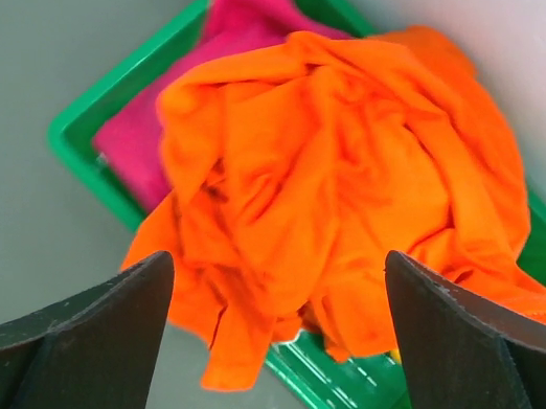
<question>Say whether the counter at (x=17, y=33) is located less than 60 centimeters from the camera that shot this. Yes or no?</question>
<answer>yes</answer>
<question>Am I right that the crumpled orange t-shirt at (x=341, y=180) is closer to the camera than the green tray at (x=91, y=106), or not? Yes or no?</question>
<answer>yes</answer>
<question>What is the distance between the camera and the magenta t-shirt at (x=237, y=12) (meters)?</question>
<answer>It's about 0.325 meters away.</answer>
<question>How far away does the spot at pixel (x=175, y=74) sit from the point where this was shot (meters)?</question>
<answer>Its depth is about 0.326 meters.</answer>
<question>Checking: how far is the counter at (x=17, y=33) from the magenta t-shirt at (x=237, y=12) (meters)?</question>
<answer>That's roughly 0.201 meters.</answer>
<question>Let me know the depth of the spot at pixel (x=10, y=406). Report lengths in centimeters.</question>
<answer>Close to 6.3 centimeters.</answer>
